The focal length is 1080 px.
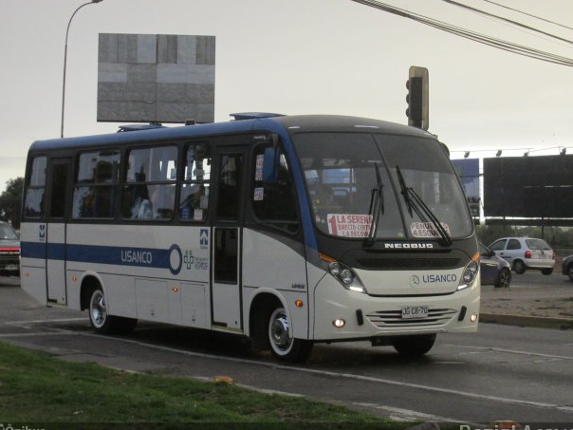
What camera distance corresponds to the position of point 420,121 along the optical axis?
18.7 m

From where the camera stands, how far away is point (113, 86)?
173ft

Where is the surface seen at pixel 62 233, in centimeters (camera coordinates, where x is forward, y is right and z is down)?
(1799, -373, 32)

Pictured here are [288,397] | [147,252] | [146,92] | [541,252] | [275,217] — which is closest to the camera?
[288,397]

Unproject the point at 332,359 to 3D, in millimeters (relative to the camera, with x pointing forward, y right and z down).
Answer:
(13795, 586, 1836)

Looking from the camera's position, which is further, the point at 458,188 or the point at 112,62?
the point at 112,62

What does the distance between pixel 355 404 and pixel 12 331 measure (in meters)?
8.74

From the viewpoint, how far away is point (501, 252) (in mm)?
46209

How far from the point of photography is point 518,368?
12.6 m

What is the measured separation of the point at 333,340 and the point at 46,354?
154 inches

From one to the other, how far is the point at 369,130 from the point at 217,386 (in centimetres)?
473

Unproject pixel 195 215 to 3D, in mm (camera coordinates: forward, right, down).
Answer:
(14836, -1241, 13)

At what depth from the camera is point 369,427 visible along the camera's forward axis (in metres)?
7.73

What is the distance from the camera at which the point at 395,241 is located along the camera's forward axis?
12.8m

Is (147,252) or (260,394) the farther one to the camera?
(147,252)

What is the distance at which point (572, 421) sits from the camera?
29.0 feet

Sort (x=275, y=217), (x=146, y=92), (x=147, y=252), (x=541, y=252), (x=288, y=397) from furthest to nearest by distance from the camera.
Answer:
(x=146, y=92) → (x=541, y=252) → (x=147, y=252) → (x=275, y=217) → (x=288, y=397)

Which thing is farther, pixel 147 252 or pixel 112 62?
pixel 112 62

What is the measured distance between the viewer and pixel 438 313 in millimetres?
13016

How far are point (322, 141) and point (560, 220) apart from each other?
189 feet

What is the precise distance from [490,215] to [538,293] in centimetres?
4422

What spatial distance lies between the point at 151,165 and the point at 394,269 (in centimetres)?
482

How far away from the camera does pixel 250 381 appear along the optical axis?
38.3 feet
